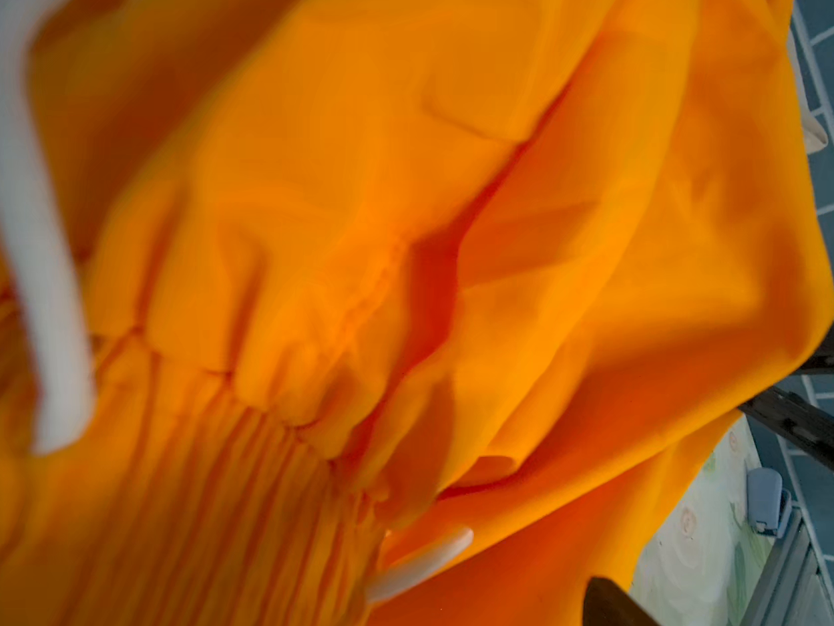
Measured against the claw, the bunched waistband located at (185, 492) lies left.
